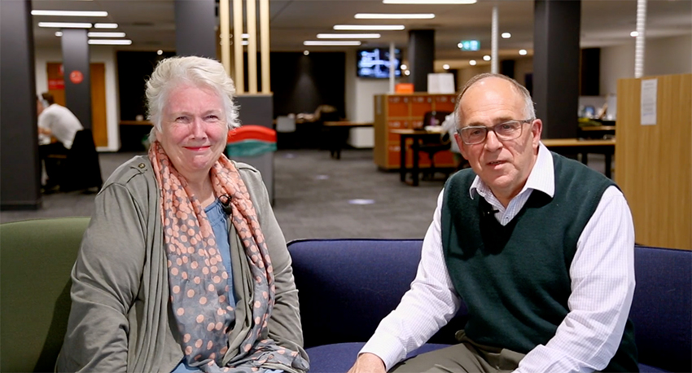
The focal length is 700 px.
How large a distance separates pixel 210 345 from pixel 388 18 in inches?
502

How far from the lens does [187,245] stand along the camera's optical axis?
1975 mm

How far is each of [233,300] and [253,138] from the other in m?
6.83

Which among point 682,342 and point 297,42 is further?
point 297,42

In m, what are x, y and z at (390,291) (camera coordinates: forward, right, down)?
(2.56, 0.16, 0.39)

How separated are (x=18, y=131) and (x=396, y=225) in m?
5.02

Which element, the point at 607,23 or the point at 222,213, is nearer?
the point at 222,213

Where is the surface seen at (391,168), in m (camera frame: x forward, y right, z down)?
(14.41, 0.95, -0.36)

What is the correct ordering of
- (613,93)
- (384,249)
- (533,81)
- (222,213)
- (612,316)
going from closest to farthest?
(612,316), (222,213), (384,249), (533,81), (613,93)

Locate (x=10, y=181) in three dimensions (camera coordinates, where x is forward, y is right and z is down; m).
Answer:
(8.96, -4.31, -0.07)

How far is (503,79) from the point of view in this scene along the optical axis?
194cm

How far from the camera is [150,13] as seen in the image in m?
13.2

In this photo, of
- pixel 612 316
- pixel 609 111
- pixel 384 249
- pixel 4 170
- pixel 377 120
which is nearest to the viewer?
pixel 612 316

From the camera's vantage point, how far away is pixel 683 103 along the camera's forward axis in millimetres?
5234

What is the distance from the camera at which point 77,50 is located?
17.0 meters

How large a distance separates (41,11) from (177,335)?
12.8 m

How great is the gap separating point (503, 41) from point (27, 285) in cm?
1921

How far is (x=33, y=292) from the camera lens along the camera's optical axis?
2285 millimetres

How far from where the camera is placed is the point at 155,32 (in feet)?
56.3

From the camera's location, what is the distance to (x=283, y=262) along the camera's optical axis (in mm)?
2201

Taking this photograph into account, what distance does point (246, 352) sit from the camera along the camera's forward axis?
202 centimetres

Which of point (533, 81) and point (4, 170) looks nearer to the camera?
point (4, 170)

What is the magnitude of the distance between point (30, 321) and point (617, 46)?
22.2 metres
